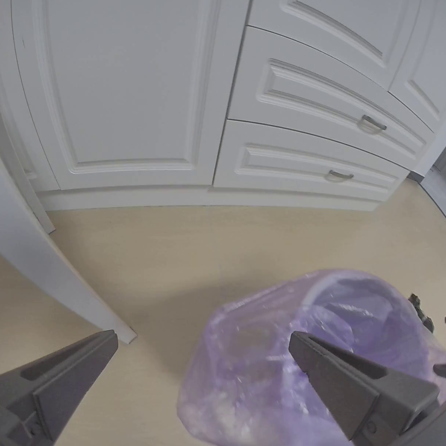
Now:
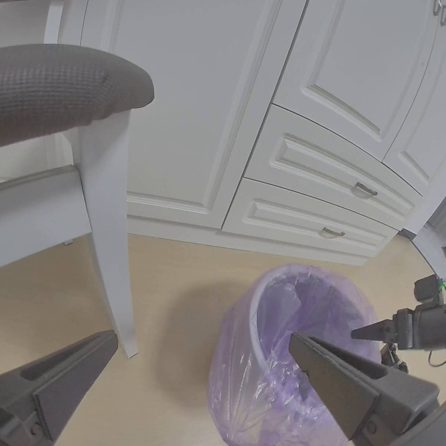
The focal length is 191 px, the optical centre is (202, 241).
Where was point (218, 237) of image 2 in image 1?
[211, 194]
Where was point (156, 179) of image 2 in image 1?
[126, 139]
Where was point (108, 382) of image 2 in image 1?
[111, 373]
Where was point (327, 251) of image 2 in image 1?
[335, 197]
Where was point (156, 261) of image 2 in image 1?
[146, 232]
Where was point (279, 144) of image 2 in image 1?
[265, 74]
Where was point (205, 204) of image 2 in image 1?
[188, 159]
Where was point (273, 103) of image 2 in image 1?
[250, 25]
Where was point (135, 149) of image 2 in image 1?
[94, 111]
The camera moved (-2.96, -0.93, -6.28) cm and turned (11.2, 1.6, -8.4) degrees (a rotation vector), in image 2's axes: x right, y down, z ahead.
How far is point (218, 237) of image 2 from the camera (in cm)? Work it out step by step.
Same point in image 1: (211, 194)
Lens distortion: small
Corrected for the turn = (211, 194) rotated by (-11.2, -1.6, 8.4) degrees = (209, 234)
Parallax in x = 209 - 218 = -9 px, too small to triangulate
Estimated depth ≈ 60.7 cm
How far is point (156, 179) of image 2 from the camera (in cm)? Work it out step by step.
Same point in image 1: (126, 139)
Lens distortion: too large to triangulate
Estimated depth ≈ 45.2 cm
